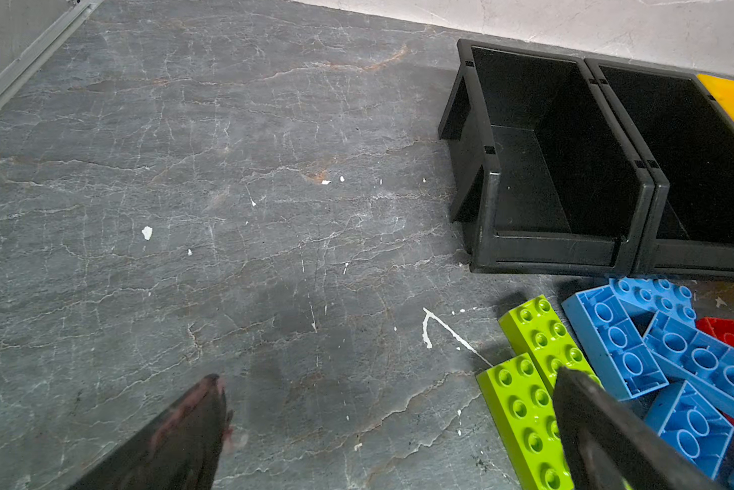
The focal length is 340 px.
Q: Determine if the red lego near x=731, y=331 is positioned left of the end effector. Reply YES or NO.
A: NO.
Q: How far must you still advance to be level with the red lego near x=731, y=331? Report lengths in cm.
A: 12.1cm.
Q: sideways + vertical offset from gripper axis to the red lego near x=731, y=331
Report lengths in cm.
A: 25.4cm right and 10.1cm down.
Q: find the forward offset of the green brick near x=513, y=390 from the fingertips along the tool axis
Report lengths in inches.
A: 2.9in.
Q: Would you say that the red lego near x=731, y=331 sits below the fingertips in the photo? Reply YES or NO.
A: NO.
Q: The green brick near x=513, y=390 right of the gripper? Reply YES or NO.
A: YES.
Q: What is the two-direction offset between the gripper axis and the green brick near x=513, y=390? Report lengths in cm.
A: 7.3cm right and 9.3cm down.
